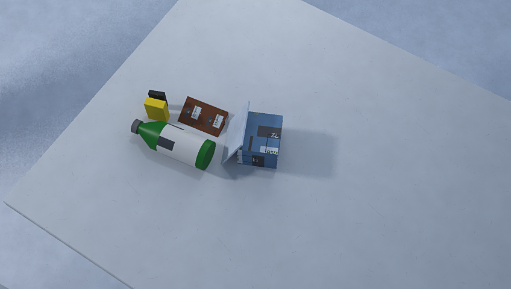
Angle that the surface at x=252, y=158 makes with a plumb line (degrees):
0
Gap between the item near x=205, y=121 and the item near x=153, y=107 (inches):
0.8
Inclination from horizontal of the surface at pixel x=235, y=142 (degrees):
66
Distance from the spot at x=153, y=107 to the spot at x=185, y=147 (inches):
4.7
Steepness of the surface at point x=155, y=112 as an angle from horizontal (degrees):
90
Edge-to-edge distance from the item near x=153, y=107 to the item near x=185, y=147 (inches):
0.6
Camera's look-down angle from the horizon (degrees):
64
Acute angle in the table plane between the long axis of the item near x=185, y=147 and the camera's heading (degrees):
66
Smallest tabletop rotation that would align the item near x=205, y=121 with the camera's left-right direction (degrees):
24
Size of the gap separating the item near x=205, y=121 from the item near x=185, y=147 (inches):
1.4
